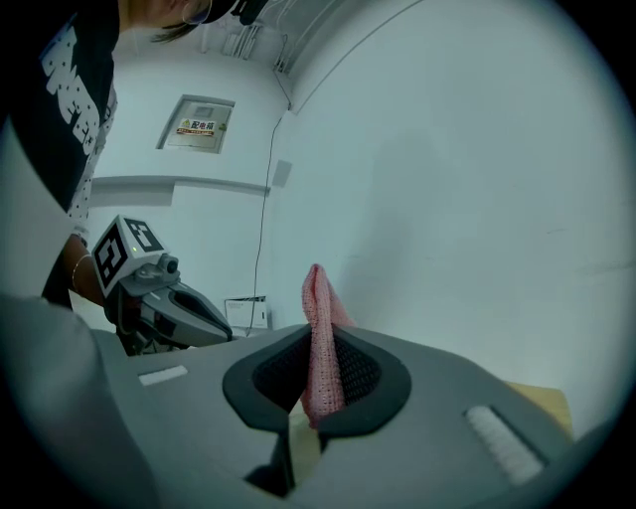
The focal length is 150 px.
**In this picture, how far from the camera is the cloth at [318, 298]? No need to be exact.**
11 centimeters.

**Work out how far the surface at [369, 308] is from the camera's viewpoint. No need to be exact.**
45 centimeters.

**If I'm looking through this camera, how far away is the surface at [212, 239]? No need to be exact.**
85 centimeters.

**distance camera the surface at [386, 270]
No need to be exact.**
40 centimeters.

